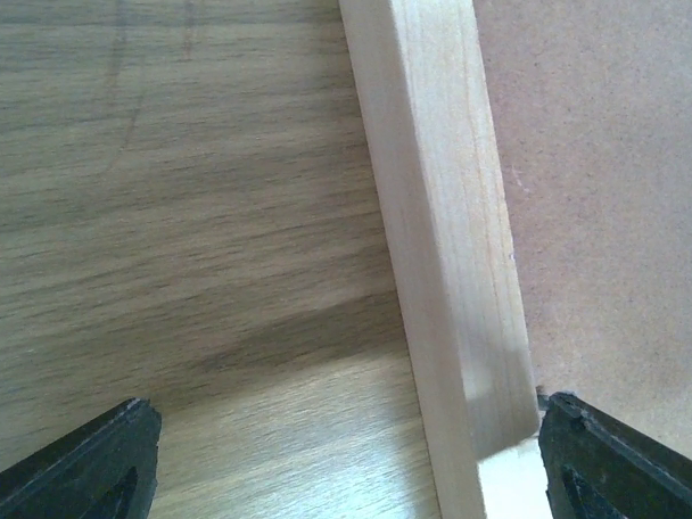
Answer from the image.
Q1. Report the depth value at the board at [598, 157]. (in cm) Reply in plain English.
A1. That's 12.2 cm.

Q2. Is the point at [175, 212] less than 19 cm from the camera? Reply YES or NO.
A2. YES

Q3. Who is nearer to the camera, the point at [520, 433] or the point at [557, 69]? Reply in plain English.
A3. The point at [520, 433], I think.

